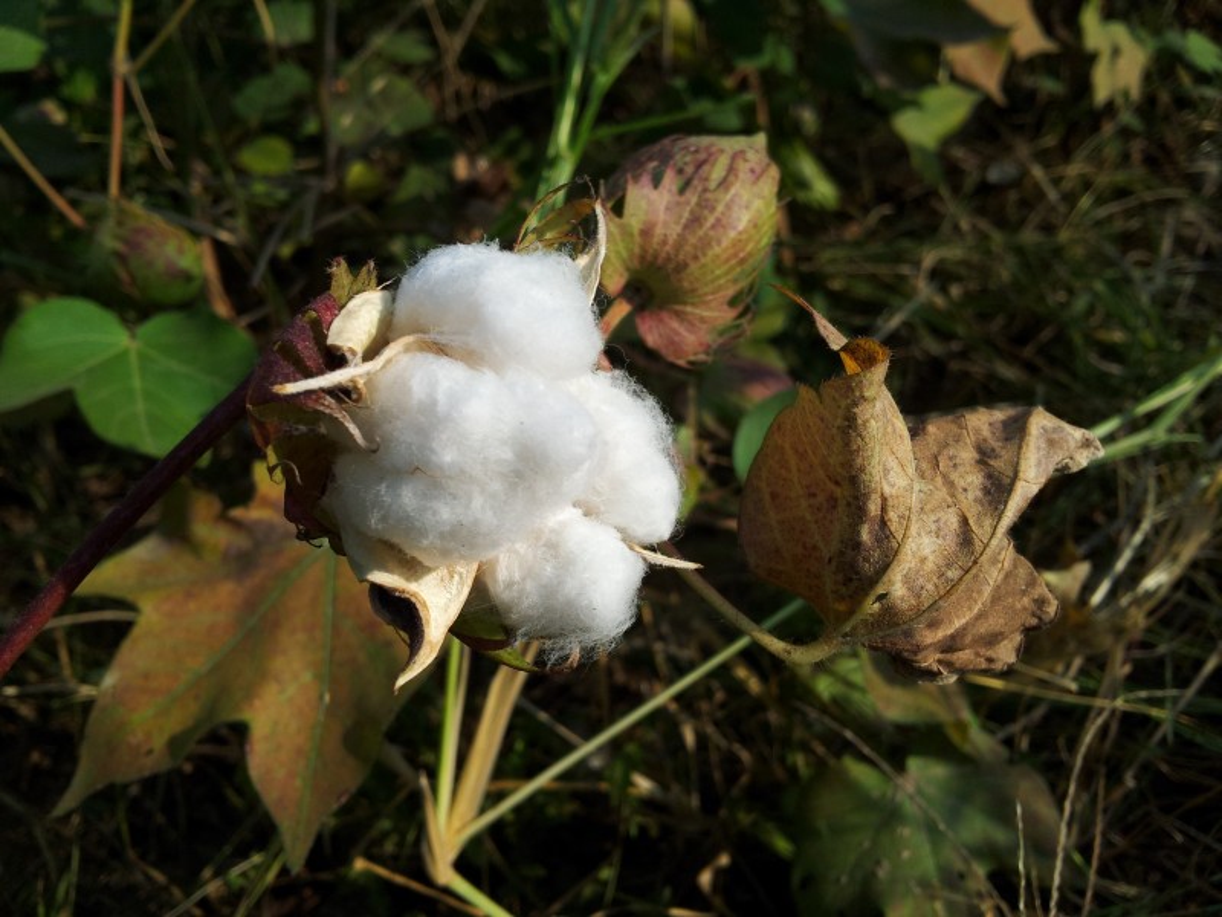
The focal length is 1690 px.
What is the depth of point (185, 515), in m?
0.380
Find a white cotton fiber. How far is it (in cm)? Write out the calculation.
Pixel: (460, 457)
Edge pixels: (335, 479), (594, 436)
Size in the image = √((594 − 335)² + (479 − 436)²) = 263 px
Physical size ≈ 4.1 cm
Distance from the camera = focal length × physical size ÷ size in the image = 1690 × 4.1 ÷ 263 = 26.3 cm
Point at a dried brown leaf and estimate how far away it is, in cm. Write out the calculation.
Pixel: (905, 517)
Edge pixels: (767, 434), (1054, 605)
Size in the image = √((1054 − 767)² + (605 − 434)²) = 334 px
Physical size ≈ 6.1 cm
Distance from the camera = focal length × physical size ÷ size in the image = 1690 × 6.1 ÷ 334 = 30.9 cm
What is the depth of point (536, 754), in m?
0.434
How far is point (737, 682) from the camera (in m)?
0.449
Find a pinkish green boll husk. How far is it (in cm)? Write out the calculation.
Pixel: (691, 239)
Edge pixels: (663, 355), (715, 138)
Size in the image = √((715 − 663)² + (355 − 138)²) = 223 px
Physical size ≈ 4.5 cm
Distance from the camera = focal length × physical size ÷ size in the image = 1690 × 4.5 ÷ 223 = 34.1 cm
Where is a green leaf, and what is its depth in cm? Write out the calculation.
Pixel: (243, 662)
Edge pixels: (130, 549), (359, 781)
Size in the image = √((359 − 130)² + (781 − 549)²) = 326 px
Physical size ≈ 7.1 cm
Distance from the camera = focal length × physical size ÷ size in the image = 1690 × 7.1 ÷ 326 = 36.8 cm
